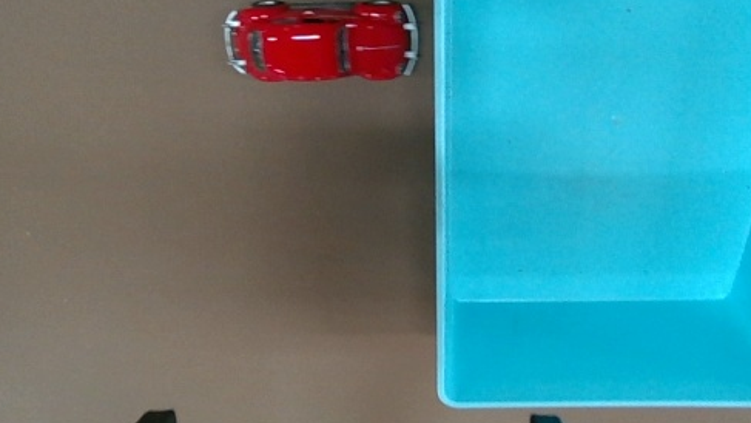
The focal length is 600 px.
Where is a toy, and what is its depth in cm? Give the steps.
Pixel: (276, 40)
Endpoints: (225, 40), (417, 40)
Size in pixels = 417 - 225 = 192 px
Real size ≈ 11.6 cm
Distance from the camera = focal length · real size / size in pixels = 600 · 11.6 / 192 = 36.2 cm
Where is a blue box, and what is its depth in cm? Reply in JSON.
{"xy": [663, 13], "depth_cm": 36.1}
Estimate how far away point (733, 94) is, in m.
0.38
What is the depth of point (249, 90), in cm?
39.6
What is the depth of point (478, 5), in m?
0.36
